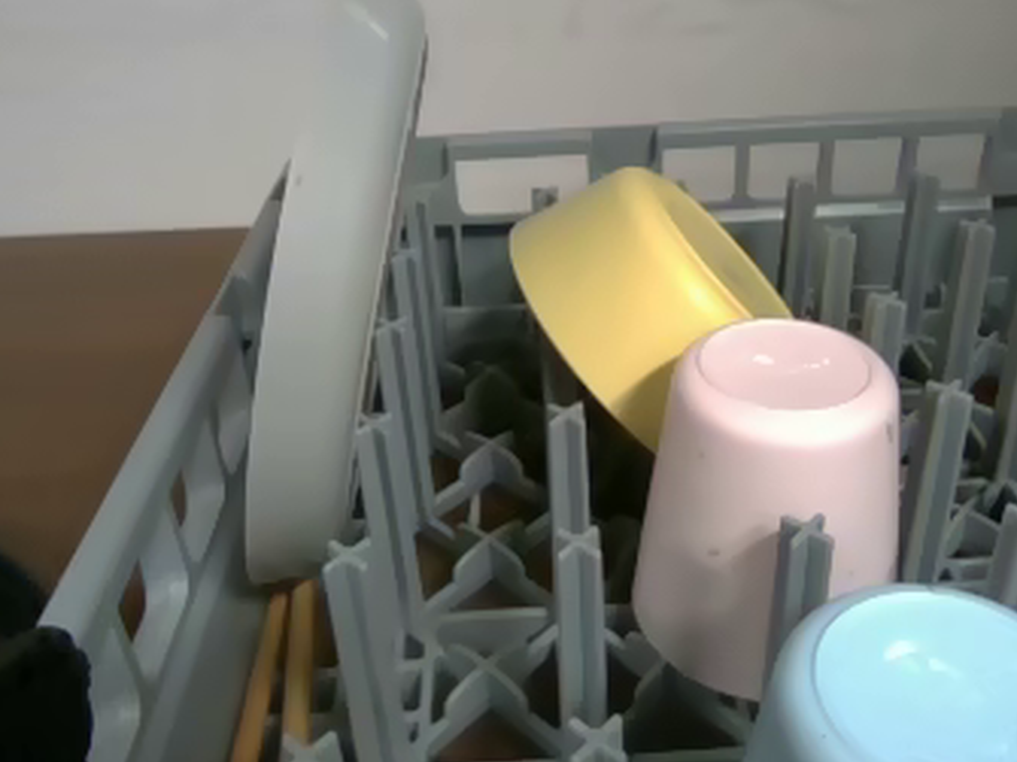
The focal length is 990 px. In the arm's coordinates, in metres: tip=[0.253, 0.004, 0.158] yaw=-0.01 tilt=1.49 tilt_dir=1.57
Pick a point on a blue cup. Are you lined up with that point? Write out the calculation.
Blue cup: at (897, 736)
Spot straight below the gripper: below the image
Error right in the image ~ 0.054 m
Error up in the image ~ 0.045 m
Image right, in the arm's axes = (cos(yaw), sin(yaw)) = (cos(-0.01), sin(-0.01)) = (1.000, -0.010)
Image up, in the arm's axes = (-sin(yaw), cos(yaw)) = (0.010, 1.000)
Move = error right * image right + error up * image up = 0.054 * (1.000, -0.010) + 0.045 * (0.010, 1.000) = (0.054, 0.044) m
New position = tip + move = (0.253, 0.004) + (0.054, 0.044) = (0.307, 0.048) m
Distance to move = sqrt(0.054**2 + 0.044**2) = 0.070 m
Lined up (within 0.02 m)? 0.070 >= 0.02, so no
